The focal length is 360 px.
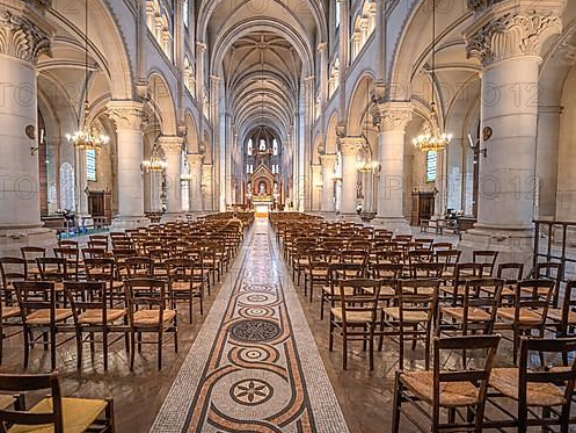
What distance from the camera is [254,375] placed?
3.52 meters

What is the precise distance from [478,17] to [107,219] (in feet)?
79.7

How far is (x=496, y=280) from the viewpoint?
3.85 meters

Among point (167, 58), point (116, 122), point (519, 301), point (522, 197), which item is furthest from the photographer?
point (167, 58)

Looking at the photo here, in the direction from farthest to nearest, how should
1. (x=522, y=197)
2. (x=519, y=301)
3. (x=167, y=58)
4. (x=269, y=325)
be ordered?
(x=167, y=58) > (x=522, y=197) > (x=269, y=325) > (x=519, y=301)

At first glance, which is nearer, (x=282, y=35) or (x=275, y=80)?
(x=282, y=35)

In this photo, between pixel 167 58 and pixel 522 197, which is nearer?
pixel 522 197

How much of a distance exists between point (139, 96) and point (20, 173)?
6695mm

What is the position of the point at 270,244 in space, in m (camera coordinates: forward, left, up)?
(14.98, 0.76, -1.18)

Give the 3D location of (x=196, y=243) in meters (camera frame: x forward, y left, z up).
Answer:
(7.59, 1.99, -0.58)

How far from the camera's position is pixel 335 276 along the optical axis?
710cm

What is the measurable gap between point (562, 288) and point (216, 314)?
19.5 ft

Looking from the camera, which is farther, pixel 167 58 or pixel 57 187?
pixel 57 187

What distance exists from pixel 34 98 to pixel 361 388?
25.9ft

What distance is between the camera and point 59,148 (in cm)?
2028

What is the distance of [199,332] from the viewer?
15.4ft

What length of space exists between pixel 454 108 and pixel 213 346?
20.7 meters

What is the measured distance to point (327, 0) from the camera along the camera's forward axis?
23.8 m

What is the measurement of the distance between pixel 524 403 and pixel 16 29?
883 cm

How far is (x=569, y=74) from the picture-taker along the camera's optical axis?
12.9 m

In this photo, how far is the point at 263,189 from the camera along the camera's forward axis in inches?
2437

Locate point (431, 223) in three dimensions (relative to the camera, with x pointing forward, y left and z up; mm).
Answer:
(22043, -8627, -435)

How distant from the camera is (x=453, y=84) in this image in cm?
2007
